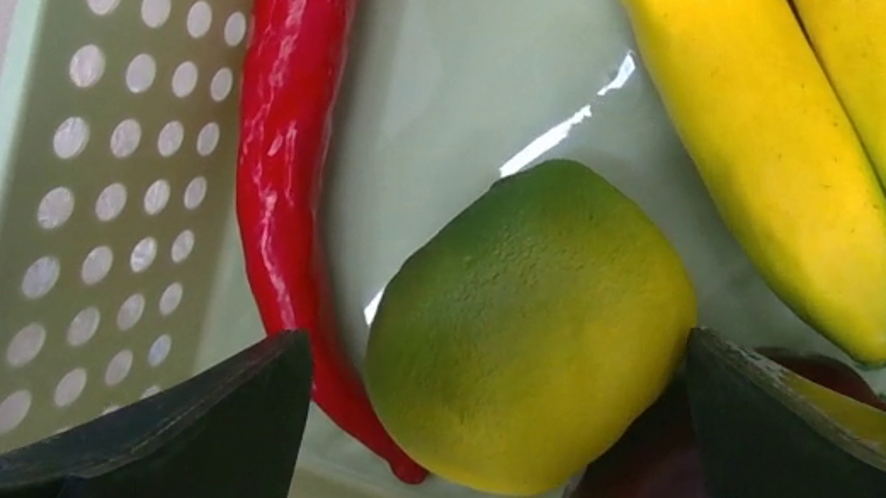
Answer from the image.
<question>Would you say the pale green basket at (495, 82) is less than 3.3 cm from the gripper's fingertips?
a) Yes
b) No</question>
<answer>b)</answer>
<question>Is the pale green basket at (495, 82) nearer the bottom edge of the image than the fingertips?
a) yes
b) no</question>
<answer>b)</answer>
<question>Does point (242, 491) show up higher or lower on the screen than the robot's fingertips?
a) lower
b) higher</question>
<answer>a)</answer>
